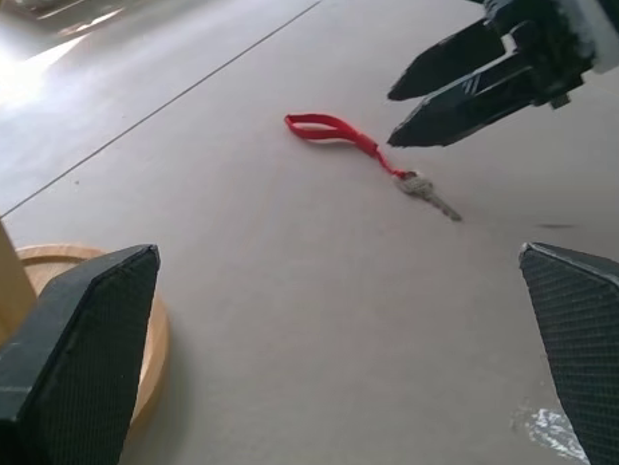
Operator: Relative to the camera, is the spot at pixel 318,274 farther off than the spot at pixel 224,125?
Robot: No.
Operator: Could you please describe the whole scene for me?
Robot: A key on a red strap lies on a plain grey surface, with a dark two-fingered gripper reaching in from the upper right. Dark, ridged gripper jaws frame the lower left and right of the view. A round wooden object is partly visible at the left edge.
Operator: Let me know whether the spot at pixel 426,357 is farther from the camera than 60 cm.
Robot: No.
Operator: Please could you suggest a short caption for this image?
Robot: Key with red strap near grippers
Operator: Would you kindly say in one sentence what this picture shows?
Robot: The picture shows a key with a red strap on a grey surface, with dark gripper fingers around it and part of a round wooden object on the left.
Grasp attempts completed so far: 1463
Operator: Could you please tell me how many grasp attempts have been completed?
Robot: So far, 1463 grasp attempts have been completed.
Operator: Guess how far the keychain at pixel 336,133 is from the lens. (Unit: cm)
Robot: Roughly 38.4 cm.
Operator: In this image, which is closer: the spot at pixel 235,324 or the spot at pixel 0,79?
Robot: The spot at pixel 235,324.
